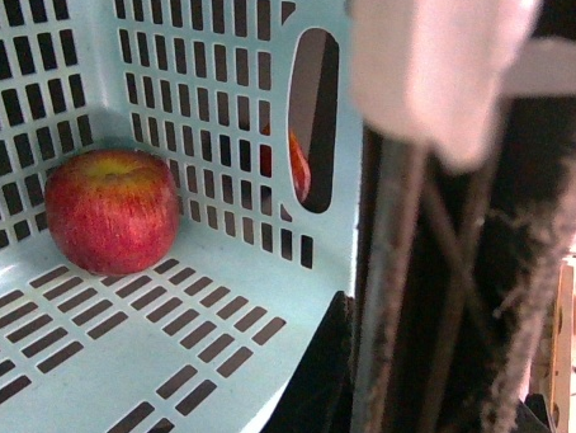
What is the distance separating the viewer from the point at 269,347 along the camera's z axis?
0.290 m

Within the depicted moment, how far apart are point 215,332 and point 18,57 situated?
18.8 cm

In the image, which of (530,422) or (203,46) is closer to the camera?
(530,422)

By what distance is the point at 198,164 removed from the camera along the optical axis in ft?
1.038

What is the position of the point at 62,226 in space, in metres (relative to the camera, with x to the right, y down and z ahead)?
(-0.125, 0.005, 0.295)

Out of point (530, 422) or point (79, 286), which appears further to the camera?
point (79, 286)

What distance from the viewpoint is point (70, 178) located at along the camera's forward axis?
0.298m

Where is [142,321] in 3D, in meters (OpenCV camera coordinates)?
(-0.083, 0.061, 0.302)

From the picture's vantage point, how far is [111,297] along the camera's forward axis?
0.320 m

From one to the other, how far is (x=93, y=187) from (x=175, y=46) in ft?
0.303

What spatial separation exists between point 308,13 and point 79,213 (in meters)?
0.167

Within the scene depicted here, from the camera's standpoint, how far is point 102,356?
28.3 centimetres

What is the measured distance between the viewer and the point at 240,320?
0.305 meters

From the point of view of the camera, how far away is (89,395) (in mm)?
264

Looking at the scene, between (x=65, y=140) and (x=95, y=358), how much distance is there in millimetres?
137

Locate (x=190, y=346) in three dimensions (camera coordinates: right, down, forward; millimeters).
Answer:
(-53, 72, 289)

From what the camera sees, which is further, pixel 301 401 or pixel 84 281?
pixel 84 281

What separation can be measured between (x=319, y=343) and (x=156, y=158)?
27.0 centimetres

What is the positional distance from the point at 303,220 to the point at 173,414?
0.117 meters

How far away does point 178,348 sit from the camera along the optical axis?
287mm

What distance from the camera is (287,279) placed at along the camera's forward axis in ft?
1.022
